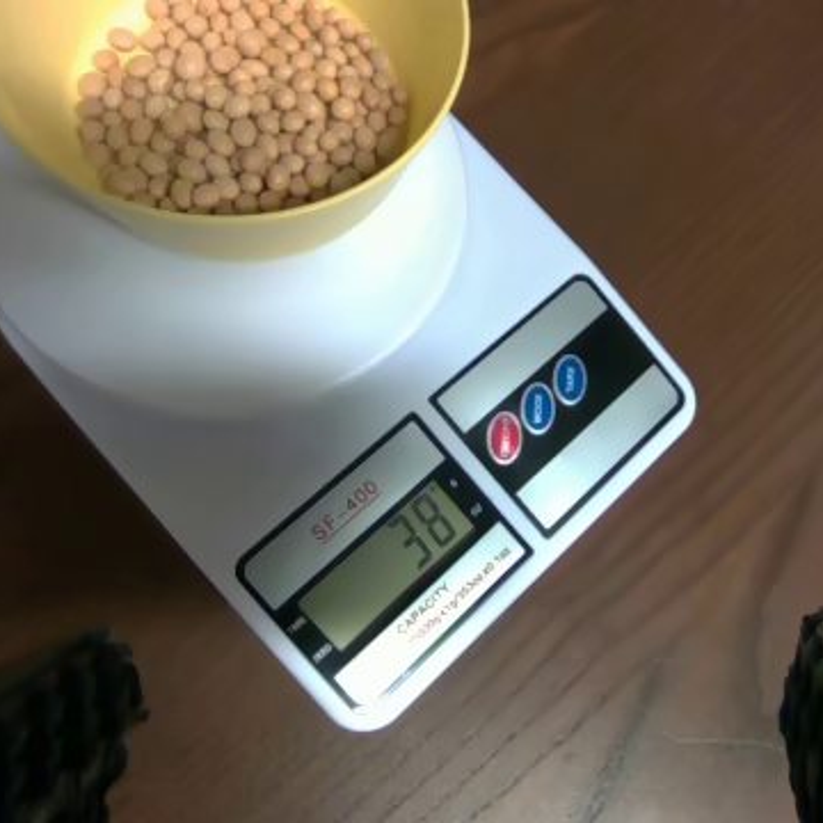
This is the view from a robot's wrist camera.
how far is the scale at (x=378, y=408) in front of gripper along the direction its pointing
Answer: approx. 12.5 centimetres
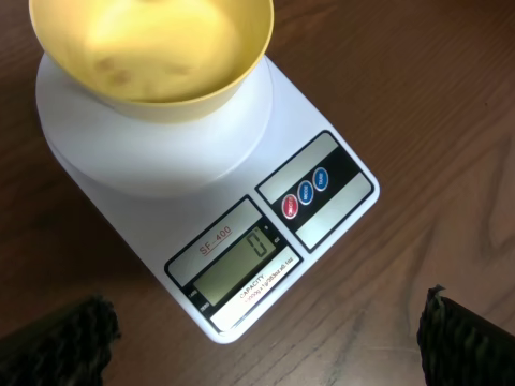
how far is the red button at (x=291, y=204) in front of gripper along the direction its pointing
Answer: approx. 12.9 centimetres
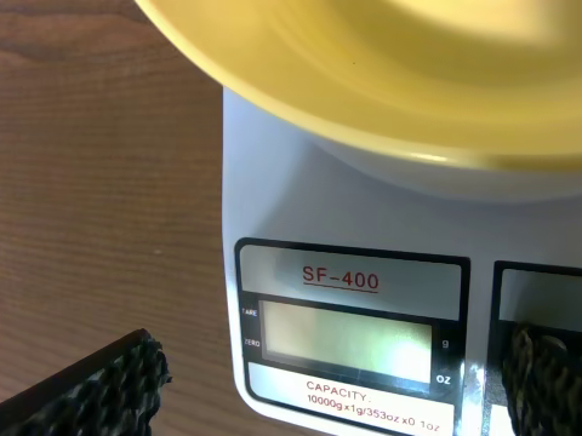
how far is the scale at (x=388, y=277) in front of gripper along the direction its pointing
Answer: approx. 1.6 centimetres
